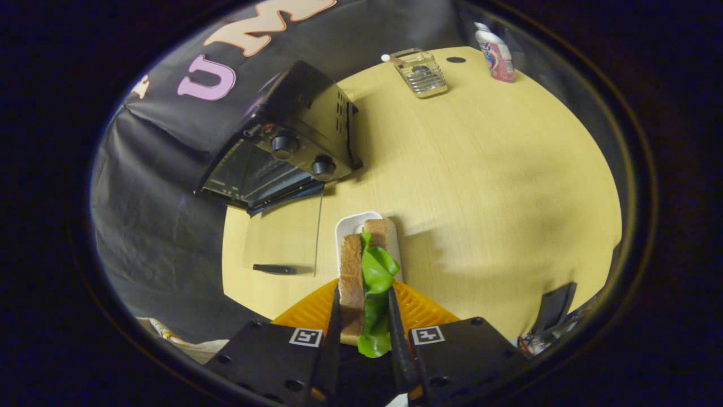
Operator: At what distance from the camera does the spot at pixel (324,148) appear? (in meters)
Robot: 0.242 meters
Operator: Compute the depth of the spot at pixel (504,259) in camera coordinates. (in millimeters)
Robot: 185 millimeters
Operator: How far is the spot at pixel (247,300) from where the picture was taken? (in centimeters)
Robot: 39.9 centimeters
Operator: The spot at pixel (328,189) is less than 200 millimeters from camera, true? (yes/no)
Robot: no
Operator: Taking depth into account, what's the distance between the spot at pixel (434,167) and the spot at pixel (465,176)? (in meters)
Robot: 0.049 meters
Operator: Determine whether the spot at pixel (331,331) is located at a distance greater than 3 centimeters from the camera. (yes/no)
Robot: yes
